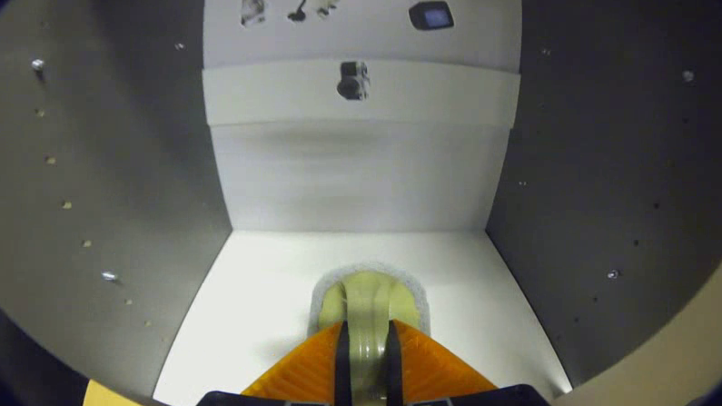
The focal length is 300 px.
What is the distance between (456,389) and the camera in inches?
3.07

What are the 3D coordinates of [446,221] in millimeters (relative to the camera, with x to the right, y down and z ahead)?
(107, 26, 362)

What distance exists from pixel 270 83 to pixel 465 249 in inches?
11.86

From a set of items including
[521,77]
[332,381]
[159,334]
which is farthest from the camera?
[521,77]

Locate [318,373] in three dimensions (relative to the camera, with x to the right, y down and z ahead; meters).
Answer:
(-0.016, 0.073, 0.093)

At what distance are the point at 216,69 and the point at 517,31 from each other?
1.060 feet

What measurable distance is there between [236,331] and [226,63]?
29.8 cm

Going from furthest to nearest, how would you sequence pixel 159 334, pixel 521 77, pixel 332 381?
1. pixel 521 77
2. pixel 159 334
3. pixel 332 381

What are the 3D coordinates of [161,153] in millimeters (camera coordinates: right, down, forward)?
(-169, -48, 208)

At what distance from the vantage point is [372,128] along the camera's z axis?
0.296 metres

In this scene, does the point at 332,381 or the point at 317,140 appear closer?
the point at 332,381

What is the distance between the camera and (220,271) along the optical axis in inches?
11.44

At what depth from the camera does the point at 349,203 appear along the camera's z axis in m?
0.344

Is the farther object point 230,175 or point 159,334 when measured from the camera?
point 230,175

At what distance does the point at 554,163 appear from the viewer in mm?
227

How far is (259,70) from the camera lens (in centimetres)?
25.9

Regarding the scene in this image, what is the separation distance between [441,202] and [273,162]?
20.2 centimetres

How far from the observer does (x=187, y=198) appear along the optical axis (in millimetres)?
252

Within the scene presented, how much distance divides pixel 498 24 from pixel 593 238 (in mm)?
257

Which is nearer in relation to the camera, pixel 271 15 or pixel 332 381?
pixel 332 381

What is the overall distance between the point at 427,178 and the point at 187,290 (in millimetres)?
287

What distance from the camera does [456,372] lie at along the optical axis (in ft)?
0.292

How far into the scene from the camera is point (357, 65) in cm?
26.1
